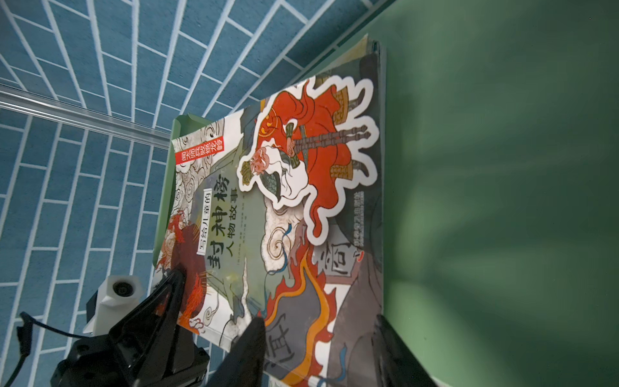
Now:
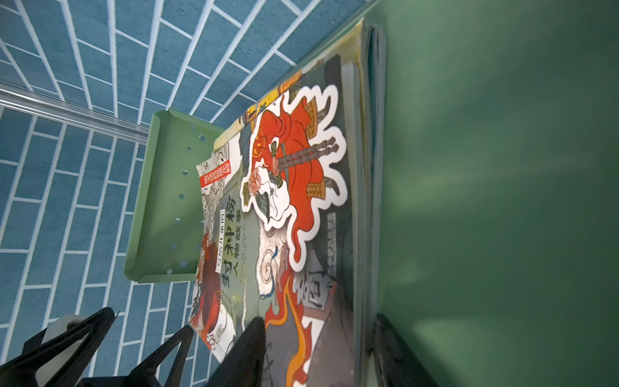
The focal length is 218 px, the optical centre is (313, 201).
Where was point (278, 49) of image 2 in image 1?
[286, 55]
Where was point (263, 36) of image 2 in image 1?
[272, 43]
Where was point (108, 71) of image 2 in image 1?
[129, 79]
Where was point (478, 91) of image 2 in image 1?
[462, 97]
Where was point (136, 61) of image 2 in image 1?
[154, 70]
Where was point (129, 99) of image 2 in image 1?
[146, 105]
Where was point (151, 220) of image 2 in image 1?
hidden
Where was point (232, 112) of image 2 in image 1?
hidden
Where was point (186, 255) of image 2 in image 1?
hidden
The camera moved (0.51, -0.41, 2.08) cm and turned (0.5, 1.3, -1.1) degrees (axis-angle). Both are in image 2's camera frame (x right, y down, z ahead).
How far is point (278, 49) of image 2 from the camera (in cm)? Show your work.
Same point in image 1: (286, 55)
Lens distortion: small, but non-square pixels can throw off triangulation
Estimated depth ≈ 29.3 cm
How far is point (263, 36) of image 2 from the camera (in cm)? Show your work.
Same point in image 1: (272, 43)
Lens distortion: small, but non-square pixels can throw off triangulation
Estimated depth ≈ 27.5 cm
